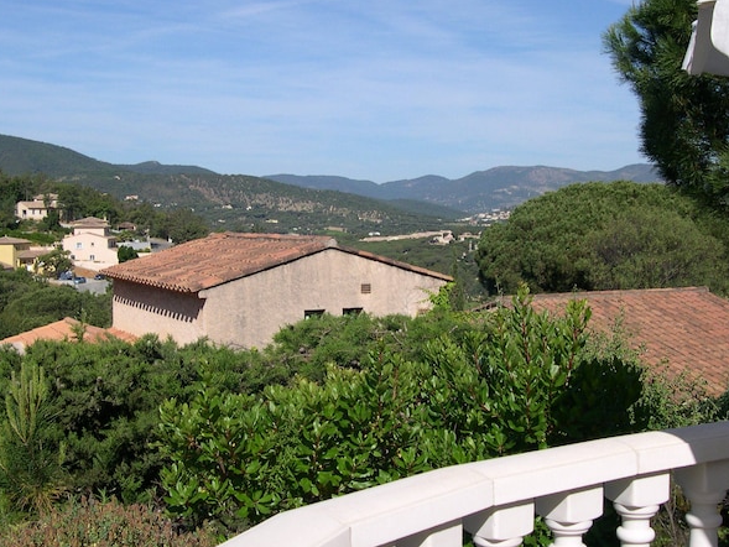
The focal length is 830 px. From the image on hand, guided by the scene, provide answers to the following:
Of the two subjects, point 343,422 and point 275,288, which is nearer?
point 343,422

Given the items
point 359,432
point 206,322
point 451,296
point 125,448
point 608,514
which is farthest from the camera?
point 451,296

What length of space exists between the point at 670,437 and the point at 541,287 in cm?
2817

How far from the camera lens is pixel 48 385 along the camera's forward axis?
6.01m

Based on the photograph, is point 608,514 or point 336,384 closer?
point 608,514

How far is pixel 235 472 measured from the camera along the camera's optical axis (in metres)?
3.66

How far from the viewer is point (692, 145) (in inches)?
239

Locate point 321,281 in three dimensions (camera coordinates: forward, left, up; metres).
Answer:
(17.45, 0.91, -0.17)

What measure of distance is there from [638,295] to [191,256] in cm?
963

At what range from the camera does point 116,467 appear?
229 inches

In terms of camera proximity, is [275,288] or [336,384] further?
[275,288]

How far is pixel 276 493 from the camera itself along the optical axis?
376 cm

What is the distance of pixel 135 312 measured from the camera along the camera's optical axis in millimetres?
18277

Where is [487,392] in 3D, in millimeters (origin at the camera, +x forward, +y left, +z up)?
(3704, -538, -525)

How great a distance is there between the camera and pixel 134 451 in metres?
6.04

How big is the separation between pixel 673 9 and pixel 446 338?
3394mm

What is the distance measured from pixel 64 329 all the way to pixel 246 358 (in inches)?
518

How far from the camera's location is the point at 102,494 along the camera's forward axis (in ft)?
16.7

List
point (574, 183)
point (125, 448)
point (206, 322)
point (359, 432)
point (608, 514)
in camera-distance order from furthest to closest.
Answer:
point (574, 183), point (206, 322), point (125, 448), point (359, 432), point (608, 514)

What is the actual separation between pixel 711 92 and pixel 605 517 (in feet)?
13.4

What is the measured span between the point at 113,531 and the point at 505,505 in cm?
268

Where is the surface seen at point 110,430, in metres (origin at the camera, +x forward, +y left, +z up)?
(6.09, 1.87, -1.15)

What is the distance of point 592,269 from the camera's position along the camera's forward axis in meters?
26.9
